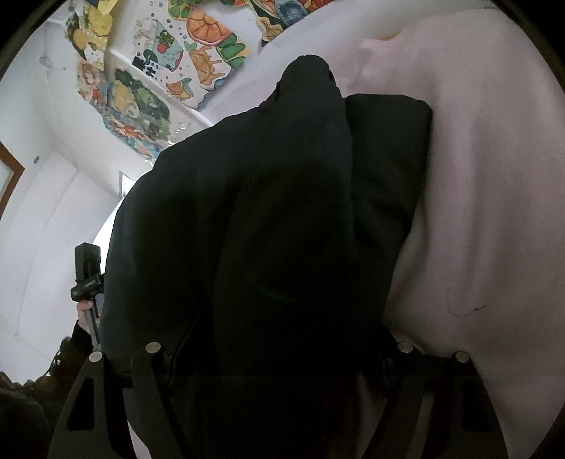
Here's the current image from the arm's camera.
farthest of the spot at pixel (x=176, y=111) and the spot at pixel (x=234, y=61) = spot at pixel (x=176, y=111)
the spot at pixel (x=186, y=88) depth (from camera) (inches) = 15.5
d(the spot at pixel (x=370, y=186), the spot at pixel (x=191, y=107)) (inches) = 23.1
distance from camera to the spot at pixel (x=342, y=69) (inches) = 6.8
depth reading for the spot at pixel (x=370, y=186) (inches) = 3.1
the spot at pixel (x=194, y=104) to the spot at pixel (x=186, y=88) dist (inches) = 2.3
